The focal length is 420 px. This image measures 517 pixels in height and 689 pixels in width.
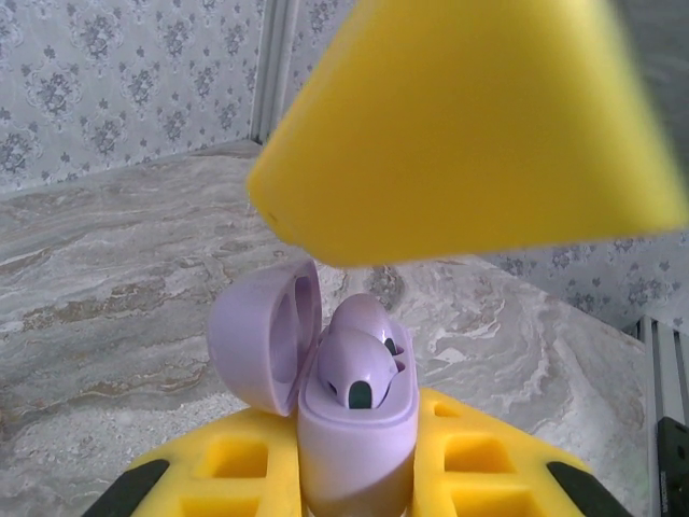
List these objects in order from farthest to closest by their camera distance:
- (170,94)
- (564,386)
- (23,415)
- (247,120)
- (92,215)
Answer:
(247,120) → (170,94) → (92,215) → (564,386) → (23,415)

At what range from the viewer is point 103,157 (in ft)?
1.952

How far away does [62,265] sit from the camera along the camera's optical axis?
415mm

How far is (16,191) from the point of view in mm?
491

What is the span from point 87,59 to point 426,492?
0.629m

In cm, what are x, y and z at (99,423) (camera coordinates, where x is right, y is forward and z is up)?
(-17.5, 30.1, -11.9)

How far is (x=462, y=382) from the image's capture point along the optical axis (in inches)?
16.50

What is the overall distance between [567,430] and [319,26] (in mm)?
690

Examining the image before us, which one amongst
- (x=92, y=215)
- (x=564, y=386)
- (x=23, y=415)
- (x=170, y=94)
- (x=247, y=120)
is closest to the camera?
(x=23, y=415)

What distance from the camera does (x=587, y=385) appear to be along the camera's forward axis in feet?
1.514

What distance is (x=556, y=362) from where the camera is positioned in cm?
47.9

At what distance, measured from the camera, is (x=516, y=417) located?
15.74 inches

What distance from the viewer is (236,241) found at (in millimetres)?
518

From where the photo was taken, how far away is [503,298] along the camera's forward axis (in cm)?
55.9

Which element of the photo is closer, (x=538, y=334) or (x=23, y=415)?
(x=23, y=415)

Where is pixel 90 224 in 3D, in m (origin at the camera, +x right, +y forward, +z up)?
(-0.286, 0.476, 0.039)

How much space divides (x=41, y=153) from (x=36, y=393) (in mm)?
347

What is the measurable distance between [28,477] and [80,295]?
0.170 metres

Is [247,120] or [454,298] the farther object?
[247,120]

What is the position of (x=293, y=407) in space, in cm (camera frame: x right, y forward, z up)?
(-0.8, 6.9, -2.4)

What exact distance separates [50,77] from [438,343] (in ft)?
1.779

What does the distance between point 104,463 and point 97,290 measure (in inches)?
6.97

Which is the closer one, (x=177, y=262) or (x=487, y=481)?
(x=487, y=481)
